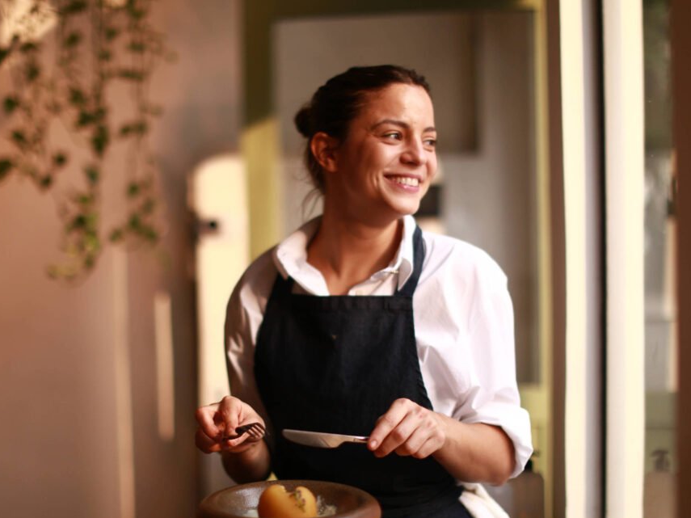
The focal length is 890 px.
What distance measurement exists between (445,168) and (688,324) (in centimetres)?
147

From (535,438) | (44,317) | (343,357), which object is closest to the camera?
(343,357)

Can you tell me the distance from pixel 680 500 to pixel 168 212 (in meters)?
1.96

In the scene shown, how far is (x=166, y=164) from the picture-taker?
2.79 m

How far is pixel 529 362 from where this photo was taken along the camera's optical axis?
2437mm

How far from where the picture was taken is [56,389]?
285cm

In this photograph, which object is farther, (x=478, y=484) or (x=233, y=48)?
(x=233, y=48)

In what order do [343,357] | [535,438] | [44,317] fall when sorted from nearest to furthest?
[343,357]
[535,438]
[44,317]

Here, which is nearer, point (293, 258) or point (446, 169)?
point (293, 258)

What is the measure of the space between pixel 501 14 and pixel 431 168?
1.27m

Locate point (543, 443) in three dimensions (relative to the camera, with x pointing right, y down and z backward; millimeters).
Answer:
(530, 493, -2381)

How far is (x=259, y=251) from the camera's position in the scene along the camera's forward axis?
2.52 metres

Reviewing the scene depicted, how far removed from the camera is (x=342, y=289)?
139 cm

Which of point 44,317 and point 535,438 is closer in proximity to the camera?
point 535,438

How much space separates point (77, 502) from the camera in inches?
113

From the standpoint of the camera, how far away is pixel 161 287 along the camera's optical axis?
2802 millimetres

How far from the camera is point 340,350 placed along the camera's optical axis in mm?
1342

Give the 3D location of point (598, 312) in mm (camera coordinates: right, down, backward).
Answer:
(496, 105, -1746)

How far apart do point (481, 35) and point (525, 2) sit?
0.50ft

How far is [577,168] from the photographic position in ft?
5.58

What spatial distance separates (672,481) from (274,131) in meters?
1.60

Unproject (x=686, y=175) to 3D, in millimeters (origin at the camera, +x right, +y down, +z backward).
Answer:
(422, -103, -1102)

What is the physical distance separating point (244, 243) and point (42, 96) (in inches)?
30.4
